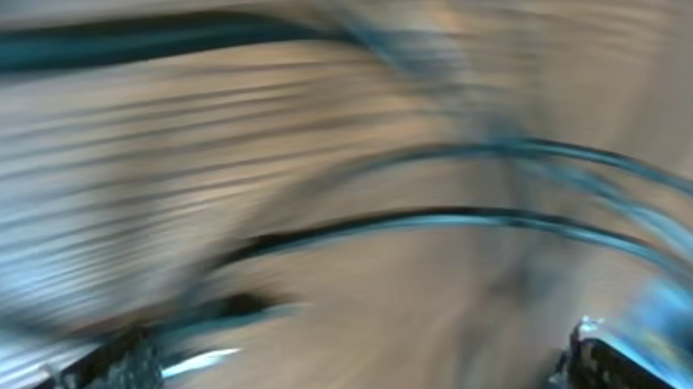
Input: Could you work out the distance between the spot at (194,189) and the spot at (545,127)?
A) 43.6 cm
B) 23.3 cm
Output: B) 23.3 cm
Input: Could you estimate how far the spot at (344,255) is from the camera?
A) 74.7 cm
B) 42.0 cm
C) 23.6 cm
Output: C) 23.6 cm
Input: distance from camera to the spot at (194,189)?
A) 47.1 cm
B) 9.9 cm
C) 28.0 cm
D) 16.7 cm
Output: D) 16.7 cm
Input: Estimate how far from the lens the spot at (491,63) is.
A) 51.0 cm
B) 25.4 cm
Output: B) 25.4 cm
Input: The spot at (384,286) closer than the spot at (545,127)?
A) Yes
B) No
Output: A) Yes
